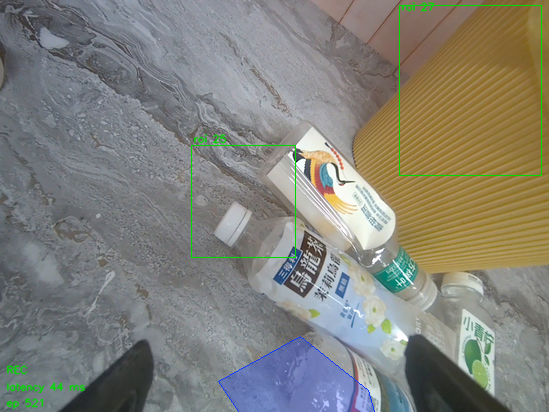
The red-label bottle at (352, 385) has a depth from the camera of 161 mm.
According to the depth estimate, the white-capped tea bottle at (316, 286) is 183 mm from the camera.
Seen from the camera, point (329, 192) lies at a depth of 219 mm.
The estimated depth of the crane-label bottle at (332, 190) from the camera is 220 mm.
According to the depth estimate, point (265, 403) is 201 mm from the camera.
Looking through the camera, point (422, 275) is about 246 mm away.
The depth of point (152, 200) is 215 mm.
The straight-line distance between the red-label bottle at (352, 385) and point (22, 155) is 272 mm.
